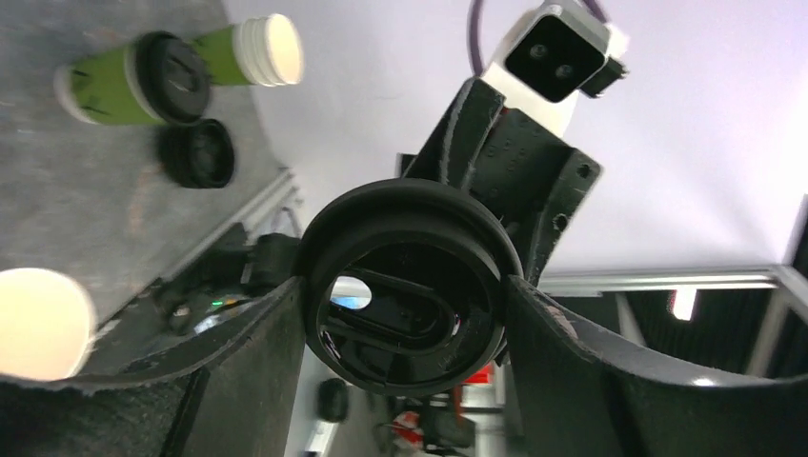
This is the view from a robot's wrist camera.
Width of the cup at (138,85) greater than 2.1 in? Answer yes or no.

Yes.

